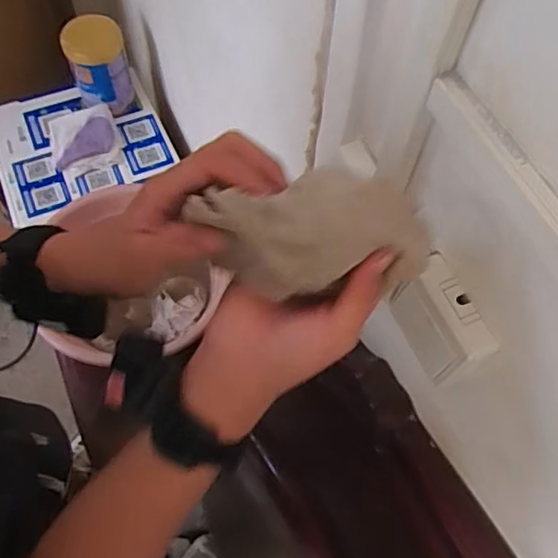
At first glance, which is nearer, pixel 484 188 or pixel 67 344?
pixel 484 188

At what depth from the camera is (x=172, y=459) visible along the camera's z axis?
35.8 cm

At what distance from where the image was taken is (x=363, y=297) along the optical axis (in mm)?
326

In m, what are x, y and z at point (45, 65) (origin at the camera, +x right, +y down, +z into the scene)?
(-0.741, -0.678, 1.768)

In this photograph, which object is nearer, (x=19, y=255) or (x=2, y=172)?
(x=19, y=255)

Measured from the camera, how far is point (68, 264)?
379 millimetres

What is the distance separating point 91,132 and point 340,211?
3.547ft

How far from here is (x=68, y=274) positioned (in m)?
0.38

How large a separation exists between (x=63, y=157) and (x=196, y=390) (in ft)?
3.39

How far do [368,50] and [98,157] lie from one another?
3.088ft

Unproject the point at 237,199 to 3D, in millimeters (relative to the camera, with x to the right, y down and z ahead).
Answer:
(-24, -46, 323)

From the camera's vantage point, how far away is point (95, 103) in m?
1.25

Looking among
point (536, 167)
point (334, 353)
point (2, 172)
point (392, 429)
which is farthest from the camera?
point (2, 172)

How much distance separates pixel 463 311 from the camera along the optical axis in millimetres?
401

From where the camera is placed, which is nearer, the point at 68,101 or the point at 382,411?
the point at 382,411

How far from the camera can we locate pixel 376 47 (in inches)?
15.97

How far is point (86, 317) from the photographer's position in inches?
16.98

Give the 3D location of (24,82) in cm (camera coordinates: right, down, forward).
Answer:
(-79.7, -61.6, 174.6)

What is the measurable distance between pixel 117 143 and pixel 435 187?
3.352 ft

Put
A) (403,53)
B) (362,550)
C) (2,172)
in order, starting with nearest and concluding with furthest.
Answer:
(403,53), (362,550), (2,172)

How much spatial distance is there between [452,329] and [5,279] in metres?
0.33

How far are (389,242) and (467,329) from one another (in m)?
0.12

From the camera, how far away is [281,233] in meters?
0.31
